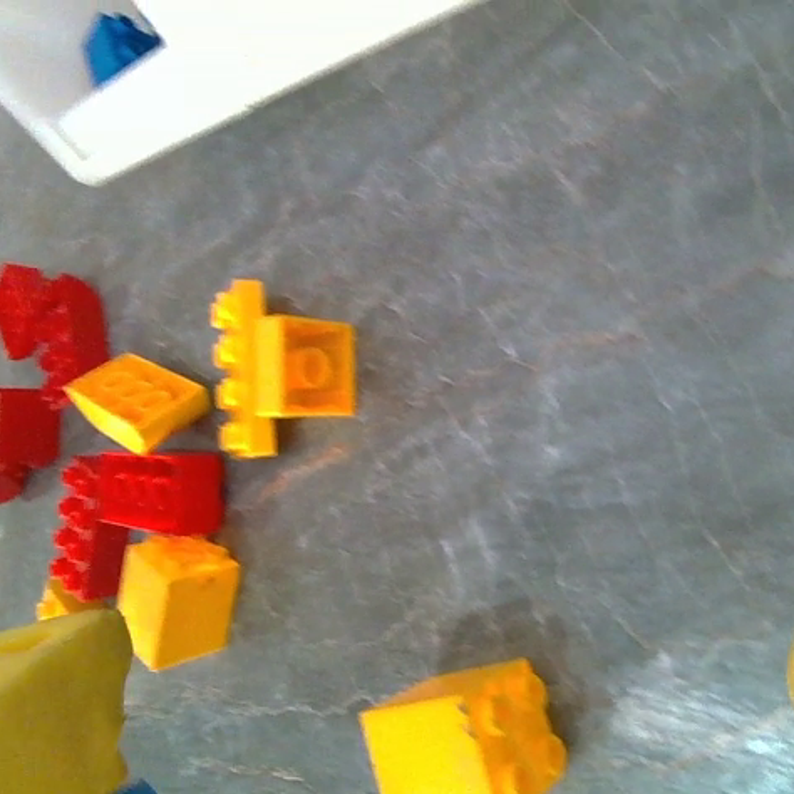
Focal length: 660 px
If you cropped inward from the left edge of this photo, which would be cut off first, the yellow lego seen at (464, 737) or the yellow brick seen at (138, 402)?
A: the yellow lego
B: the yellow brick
B
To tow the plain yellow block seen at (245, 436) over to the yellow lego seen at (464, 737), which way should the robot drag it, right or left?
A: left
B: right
B
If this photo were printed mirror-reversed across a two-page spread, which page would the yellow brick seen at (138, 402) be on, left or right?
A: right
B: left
A
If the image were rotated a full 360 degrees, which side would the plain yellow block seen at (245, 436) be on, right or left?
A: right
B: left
B
